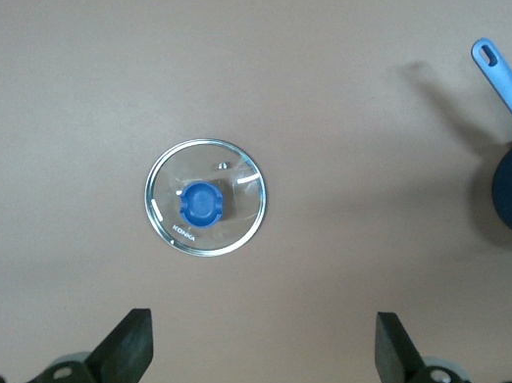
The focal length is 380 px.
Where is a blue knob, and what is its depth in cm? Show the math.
Location: (201, 198)
Endpoints: (201, 182), (201, 226)
Apparent size = 226 − 182 = 44 px
Actual size ≈ 5.9 cm
Depth = focal length × actual size / apparent size = 380 × 5.9 / 44 = 51.0 cm
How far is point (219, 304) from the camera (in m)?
0.577
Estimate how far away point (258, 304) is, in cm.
58.2
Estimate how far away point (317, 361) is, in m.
0.600
